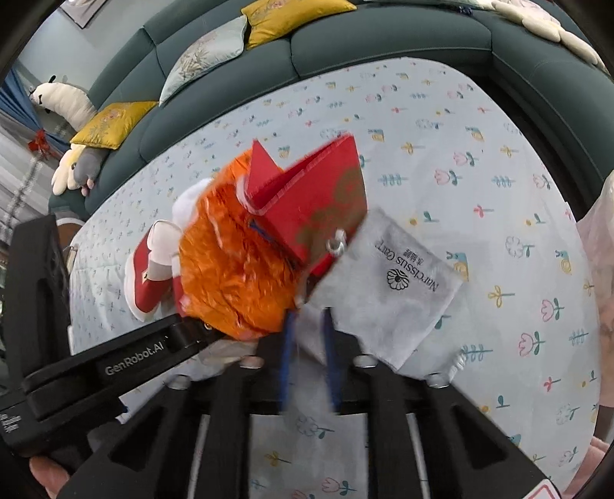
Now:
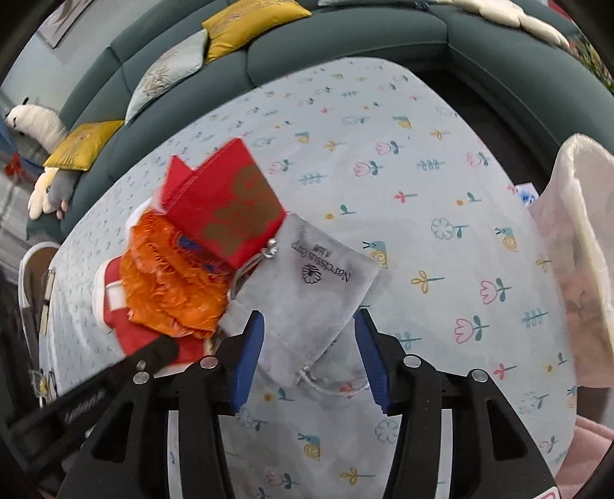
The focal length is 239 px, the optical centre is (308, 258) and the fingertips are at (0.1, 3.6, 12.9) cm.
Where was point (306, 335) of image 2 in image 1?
[388, 344]
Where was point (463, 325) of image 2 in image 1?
[526, 339]
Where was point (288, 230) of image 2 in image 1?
[373, 228]
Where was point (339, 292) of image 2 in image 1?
[425, 302]
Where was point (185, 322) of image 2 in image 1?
[252, 321]
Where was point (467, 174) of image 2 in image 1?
[534, 195]
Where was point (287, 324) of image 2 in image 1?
[368, 332]
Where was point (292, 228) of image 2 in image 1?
[378, 227]
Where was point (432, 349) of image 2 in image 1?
[500, 361]
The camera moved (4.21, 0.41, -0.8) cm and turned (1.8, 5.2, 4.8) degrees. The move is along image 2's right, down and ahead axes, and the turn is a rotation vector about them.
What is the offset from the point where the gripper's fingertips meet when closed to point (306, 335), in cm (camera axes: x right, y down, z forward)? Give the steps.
Match in image 1: (388, 344)
Lens distortion: too large to triangulate
Depth by eye ≈ 14.6 cm
Right of the camera ≈ -0.1 cm
Down from the camera ≈ 4.9 cm
From the fingertips = (right, down, depth) − fingertips = (-0.1, 4.9, 14.6) − (0.1, 3.6, 12.9) = (-0.2, 1.3, 1.7) cm
Between the fingers? maybe
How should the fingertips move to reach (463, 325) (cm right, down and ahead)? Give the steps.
Match in image 1: (526, 339)
Lens distortion: too large to triangulate
Depth by eye ≈ 11.6 cm
Right of the camera ≈ 9.2 cm
Down from the camera ≈ 4.0 cm
From the fingertips = (right, down, depth) − fingertips = (9.2, 4.0, 11.6) − (0.1, 3.6, 12.9) = (9.1, 0.4, -1.3) cm
Between the fingers? no
